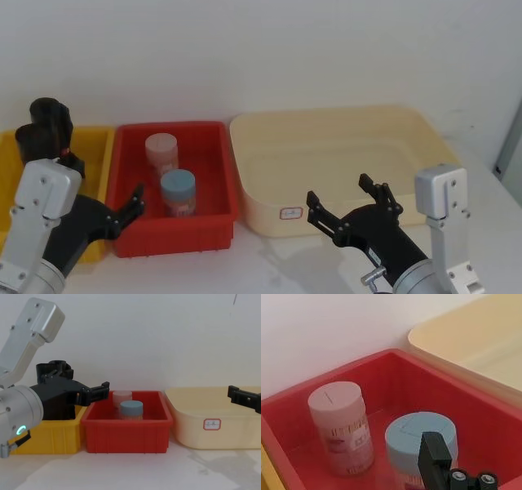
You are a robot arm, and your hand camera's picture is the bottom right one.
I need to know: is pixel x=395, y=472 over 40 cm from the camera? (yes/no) No.
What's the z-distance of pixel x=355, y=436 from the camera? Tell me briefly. Pixel x=355, y=436 has a depth from the camera of 34.4 cm.
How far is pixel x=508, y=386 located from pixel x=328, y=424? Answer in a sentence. In the real scene, pixel x=508, y=386 and pixel x=328, y=424 are separated by 15.3 cm, point to point.
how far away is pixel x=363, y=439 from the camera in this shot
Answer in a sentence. The distance between the camera and pixel x=363, y=439 comes out to 35.4 cm.
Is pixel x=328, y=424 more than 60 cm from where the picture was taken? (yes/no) No.
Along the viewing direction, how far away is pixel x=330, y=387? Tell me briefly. The depth of pixel x=330, y=387 is 35.7 cm.
